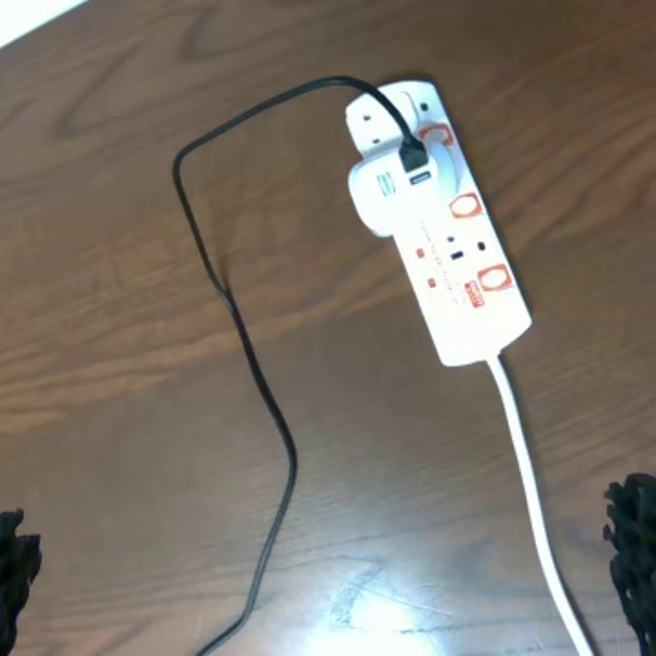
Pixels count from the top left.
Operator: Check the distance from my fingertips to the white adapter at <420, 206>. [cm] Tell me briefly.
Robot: The separation between the fingertips and the white adapter at <420, 206> measures 31.7 centimeters.
